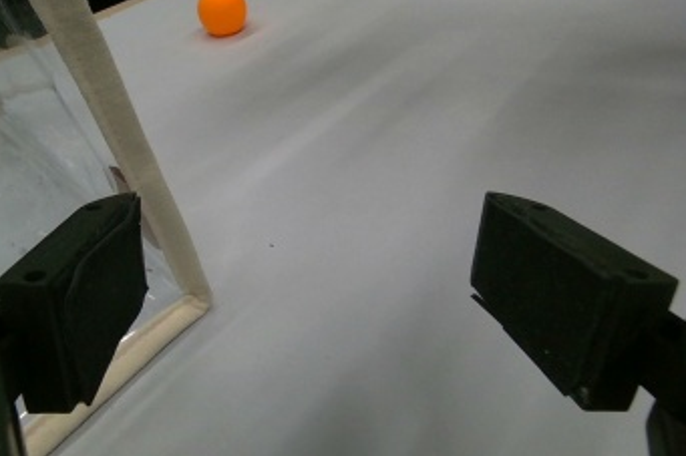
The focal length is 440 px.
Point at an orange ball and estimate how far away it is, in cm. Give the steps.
Pixel: (222, 9)
Endpoints: (198, 9), (246, 9)
Size in the image = 246 - 198 = 48 px
Real size: about 3.8 cm
Distance = focal length * real size / size in the image = 440 * 3.8 / 48 = 34.8 cm
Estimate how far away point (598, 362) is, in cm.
6.9
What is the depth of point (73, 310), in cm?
7.1
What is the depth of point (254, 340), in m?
0.16
